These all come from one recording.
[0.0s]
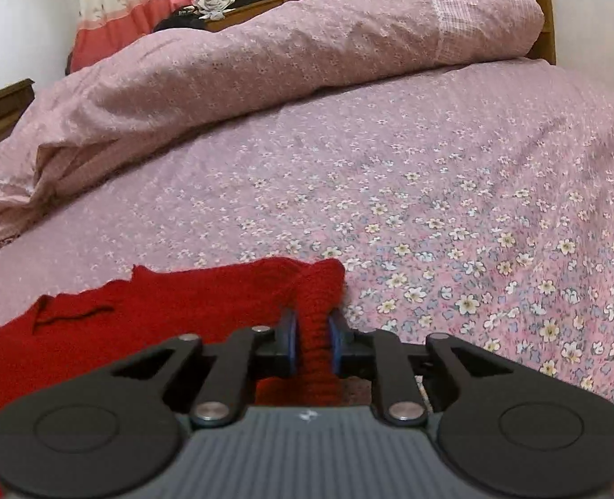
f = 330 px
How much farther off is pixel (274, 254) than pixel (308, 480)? Around 0.187 meters, I think.
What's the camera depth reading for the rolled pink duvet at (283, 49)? Maybe 0.438 meters.
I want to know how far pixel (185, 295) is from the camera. I'd say 0.189 meters.
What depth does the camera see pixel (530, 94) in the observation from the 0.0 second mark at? 0.328 meters or so.
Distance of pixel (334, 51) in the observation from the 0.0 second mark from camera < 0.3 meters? no
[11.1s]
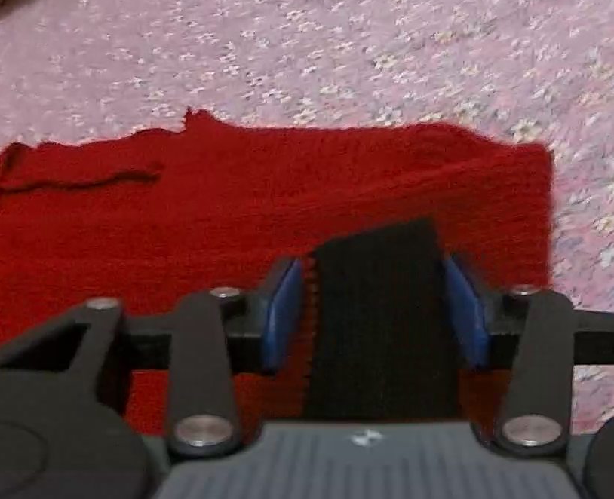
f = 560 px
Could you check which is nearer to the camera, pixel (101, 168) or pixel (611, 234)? Pixel (611, 234), by the look of it.
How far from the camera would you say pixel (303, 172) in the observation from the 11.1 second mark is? Around 0.216 meters.
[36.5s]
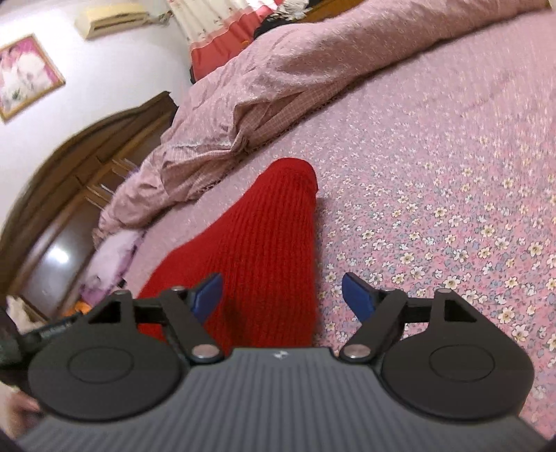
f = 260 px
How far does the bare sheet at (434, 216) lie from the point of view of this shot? I'd say 0.196 meters.
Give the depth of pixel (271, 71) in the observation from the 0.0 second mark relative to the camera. Close to 0.452 meters.
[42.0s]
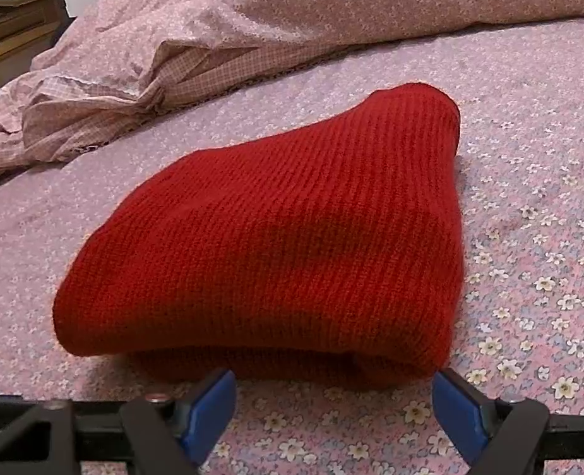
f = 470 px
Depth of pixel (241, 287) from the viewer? Maybe 0.202 meters.
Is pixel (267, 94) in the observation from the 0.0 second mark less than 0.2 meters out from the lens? no
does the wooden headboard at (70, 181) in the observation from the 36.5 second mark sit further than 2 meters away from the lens no
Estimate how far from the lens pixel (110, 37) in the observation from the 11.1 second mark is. It's 0.392 meters away.
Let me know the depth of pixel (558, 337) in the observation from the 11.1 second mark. Pixel (558, 337) in the observation from the 11.1 second mark sits about 0.079 meters away.
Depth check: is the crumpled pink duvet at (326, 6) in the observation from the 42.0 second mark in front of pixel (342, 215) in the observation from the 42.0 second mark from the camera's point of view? no
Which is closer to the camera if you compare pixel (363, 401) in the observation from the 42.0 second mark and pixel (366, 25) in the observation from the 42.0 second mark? pixel (363, 401) in the observation from the 42.0 second mark
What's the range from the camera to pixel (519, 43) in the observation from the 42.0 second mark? 0.561 meters, roughly.
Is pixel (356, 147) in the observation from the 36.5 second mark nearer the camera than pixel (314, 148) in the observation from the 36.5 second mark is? yes
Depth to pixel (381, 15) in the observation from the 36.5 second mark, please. 0.400 meters, roughly.
